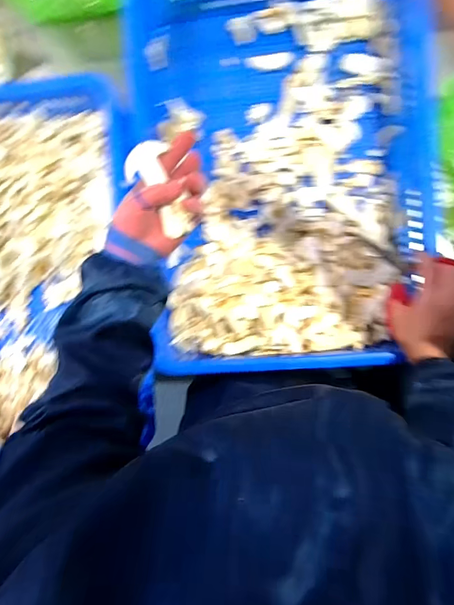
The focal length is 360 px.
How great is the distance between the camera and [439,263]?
0.441m

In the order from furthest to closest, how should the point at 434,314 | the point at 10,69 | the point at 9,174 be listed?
the point at 10,69, the point at 9,174, the point at 434,314

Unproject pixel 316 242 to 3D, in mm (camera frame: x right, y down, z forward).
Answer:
(142, -95, 564)

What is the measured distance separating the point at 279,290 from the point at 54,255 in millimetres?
380

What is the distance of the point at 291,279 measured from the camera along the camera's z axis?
1.846 feet

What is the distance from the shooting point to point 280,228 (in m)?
0.584

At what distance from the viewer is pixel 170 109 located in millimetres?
591

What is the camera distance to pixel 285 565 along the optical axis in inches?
6.65

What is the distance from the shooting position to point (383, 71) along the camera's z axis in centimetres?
57.7

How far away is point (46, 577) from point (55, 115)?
2.119 ft

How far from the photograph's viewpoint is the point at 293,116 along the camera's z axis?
0.587m

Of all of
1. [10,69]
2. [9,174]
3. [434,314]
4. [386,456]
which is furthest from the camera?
[10,69]

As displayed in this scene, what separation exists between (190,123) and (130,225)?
12.23 inches

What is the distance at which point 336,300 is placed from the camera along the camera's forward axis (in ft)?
1.764

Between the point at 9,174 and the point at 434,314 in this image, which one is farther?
the point at 9,174

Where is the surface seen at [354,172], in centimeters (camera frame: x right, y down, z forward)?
(20.9, -21.2, 58.6)

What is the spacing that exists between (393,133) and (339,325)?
0.324m

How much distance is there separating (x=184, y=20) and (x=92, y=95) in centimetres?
18.9

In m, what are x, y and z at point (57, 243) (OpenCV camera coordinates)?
(-0.278, -0.097, 0.585)

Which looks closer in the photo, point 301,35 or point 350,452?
point 350,452

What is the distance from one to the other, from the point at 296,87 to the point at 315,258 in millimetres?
290

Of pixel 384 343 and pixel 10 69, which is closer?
pixel 384 343

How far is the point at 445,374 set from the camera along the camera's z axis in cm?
40.1
